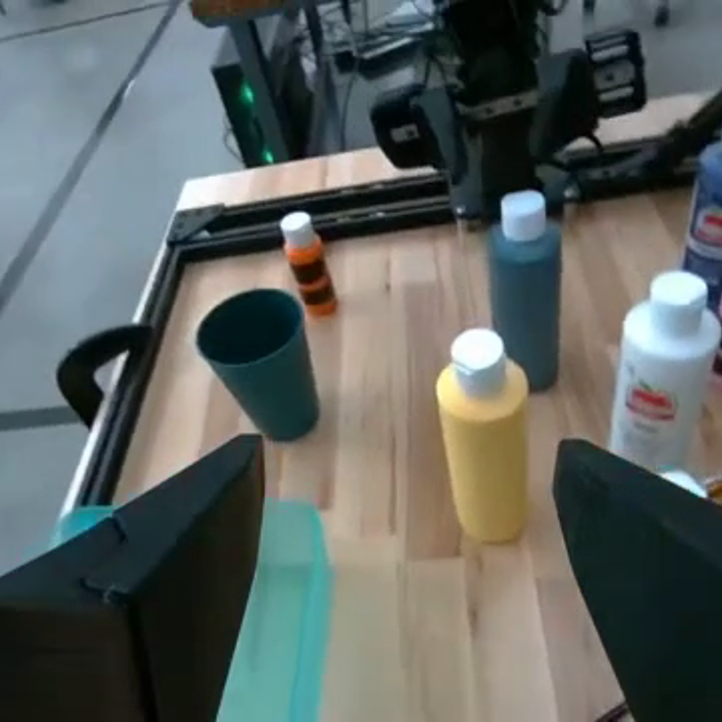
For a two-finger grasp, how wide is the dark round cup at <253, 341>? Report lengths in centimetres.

6.8

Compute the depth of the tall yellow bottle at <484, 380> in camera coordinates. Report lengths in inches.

13.1

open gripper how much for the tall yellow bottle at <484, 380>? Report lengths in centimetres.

4.6

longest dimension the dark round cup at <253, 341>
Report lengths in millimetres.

116

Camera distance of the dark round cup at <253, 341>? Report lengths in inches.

20.7

